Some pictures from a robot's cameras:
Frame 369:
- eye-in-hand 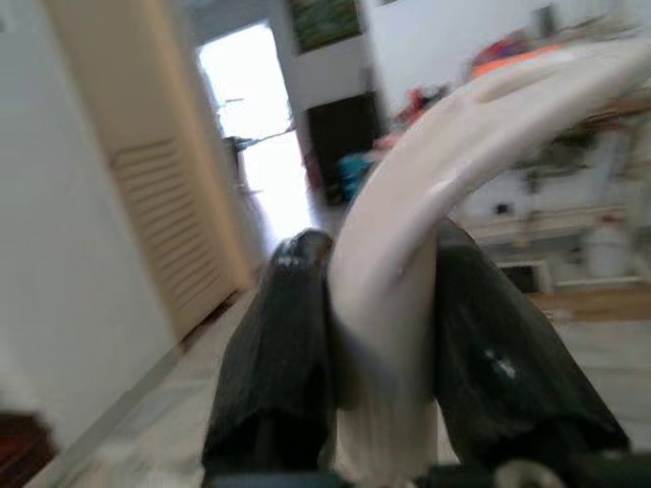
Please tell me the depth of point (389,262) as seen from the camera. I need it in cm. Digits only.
6.0
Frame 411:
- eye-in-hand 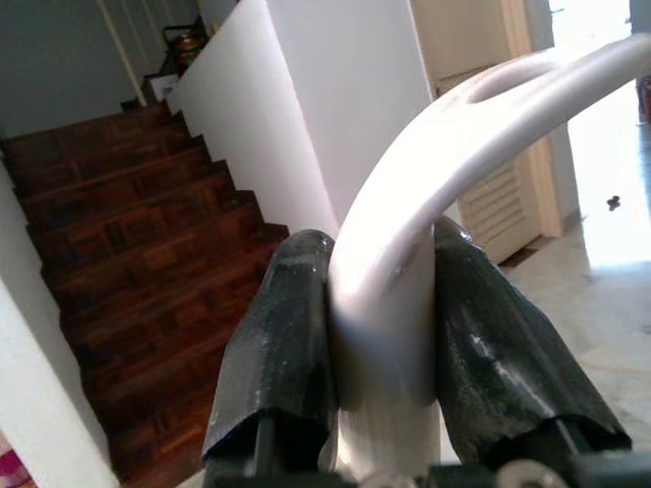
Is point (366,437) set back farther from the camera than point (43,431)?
no
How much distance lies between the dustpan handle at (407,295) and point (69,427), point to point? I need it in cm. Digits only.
113.4
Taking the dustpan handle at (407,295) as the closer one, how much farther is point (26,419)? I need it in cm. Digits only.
83.2
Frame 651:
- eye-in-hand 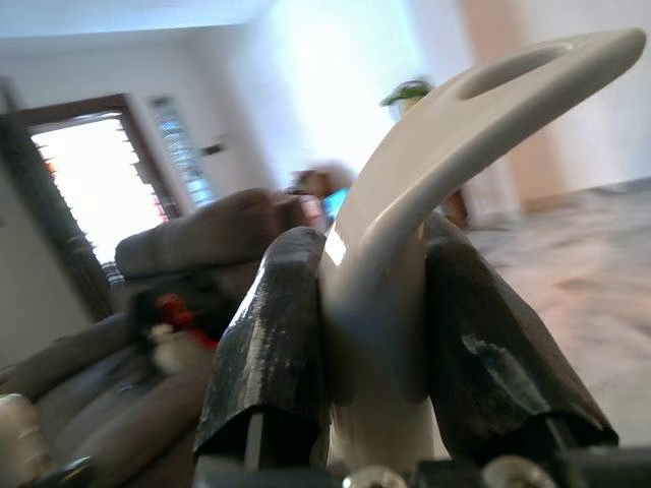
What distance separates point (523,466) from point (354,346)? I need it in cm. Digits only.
3.5
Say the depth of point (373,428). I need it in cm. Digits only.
7.6
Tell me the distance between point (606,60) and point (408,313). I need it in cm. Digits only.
5.3
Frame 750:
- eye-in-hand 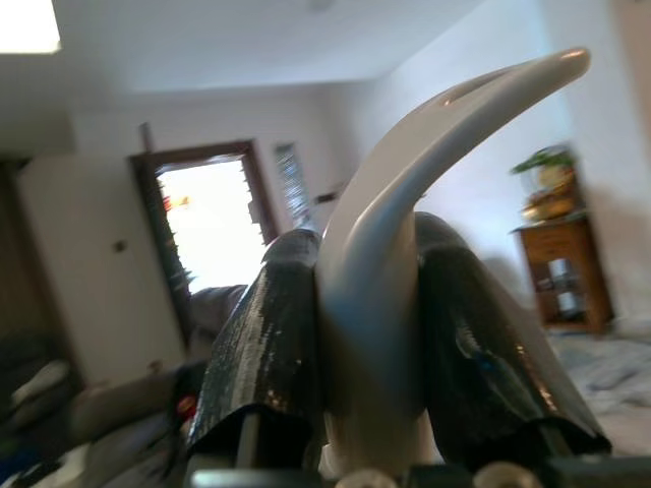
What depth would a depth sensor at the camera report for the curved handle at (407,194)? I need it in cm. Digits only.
6.3
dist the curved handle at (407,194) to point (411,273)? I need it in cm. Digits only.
1.3
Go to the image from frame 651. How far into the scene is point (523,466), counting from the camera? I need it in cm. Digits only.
6.9
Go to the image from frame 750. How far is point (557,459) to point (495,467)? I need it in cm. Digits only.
0.9
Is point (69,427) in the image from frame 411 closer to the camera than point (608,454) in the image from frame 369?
no
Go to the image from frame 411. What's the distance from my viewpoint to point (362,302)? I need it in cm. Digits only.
6.4
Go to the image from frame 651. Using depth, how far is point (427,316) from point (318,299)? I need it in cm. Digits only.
1.8
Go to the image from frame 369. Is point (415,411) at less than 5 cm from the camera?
no
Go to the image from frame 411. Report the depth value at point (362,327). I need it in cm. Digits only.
6.6
